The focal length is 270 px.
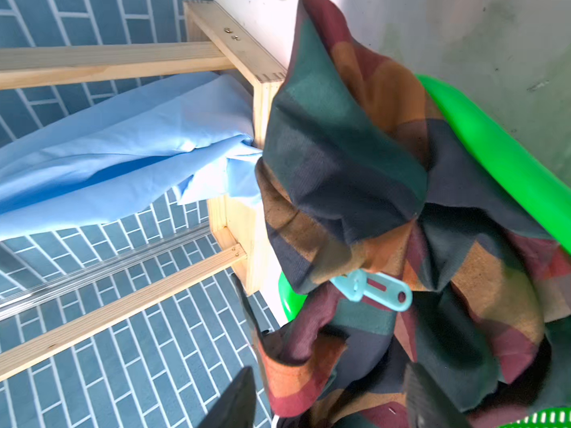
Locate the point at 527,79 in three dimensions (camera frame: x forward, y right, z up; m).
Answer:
(0.159, 0.161, 0.084)

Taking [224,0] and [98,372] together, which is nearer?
[224,0]

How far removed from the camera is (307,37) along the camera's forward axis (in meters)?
0.129

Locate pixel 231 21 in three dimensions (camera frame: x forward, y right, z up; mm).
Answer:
(438, -77, 275)

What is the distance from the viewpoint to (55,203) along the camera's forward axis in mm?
272

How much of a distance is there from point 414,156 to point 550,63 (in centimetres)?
12.1

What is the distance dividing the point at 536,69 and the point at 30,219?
0.402 meters

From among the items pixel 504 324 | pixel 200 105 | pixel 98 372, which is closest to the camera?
pixel 504 324

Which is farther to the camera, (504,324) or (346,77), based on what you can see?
(504,324)

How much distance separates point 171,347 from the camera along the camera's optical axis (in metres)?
0.798

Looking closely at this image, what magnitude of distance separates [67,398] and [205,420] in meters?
0.882

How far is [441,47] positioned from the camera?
0.654ft

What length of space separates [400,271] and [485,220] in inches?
2.11

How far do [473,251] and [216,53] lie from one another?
15.95 inches

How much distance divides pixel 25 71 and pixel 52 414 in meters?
0.728

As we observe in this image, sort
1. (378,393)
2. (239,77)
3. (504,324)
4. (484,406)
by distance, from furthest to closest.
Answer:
(239,77) → (378,393) → (484,406) → (504,324)

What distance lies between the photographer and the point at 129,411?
0.712 metres

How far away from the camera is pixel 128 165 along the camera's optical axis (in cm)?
31.9

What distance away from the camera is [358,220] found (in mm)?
112

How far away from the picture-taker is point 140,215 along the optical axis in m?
0.833

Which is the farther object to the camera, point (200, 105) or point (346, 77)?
point (200, 105)

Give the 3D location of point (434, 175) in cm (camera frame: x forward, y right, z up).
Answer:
(12.3, 7.3, 1.7)

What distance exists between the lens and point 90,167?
0.291 metres
